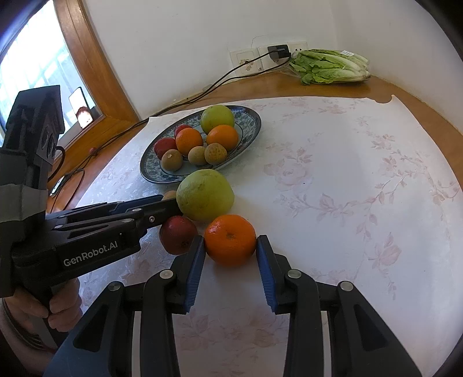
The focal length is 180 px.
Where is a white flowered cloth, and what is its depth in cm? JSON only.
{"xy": [349, 190], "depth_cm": 13.3}
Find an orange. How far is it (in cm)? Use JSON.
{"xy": [230, 240], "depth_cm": 10.9}
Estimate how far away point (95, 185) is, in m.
0.282
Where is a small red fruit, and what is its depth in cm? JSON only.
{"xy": [177, 233], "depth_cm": 12.8}
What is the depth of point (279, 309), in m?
0.064
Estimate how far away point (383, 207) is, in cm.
11.0
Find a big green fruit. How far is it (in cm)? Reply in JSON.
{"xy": [205, 194], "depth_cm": 13.3}
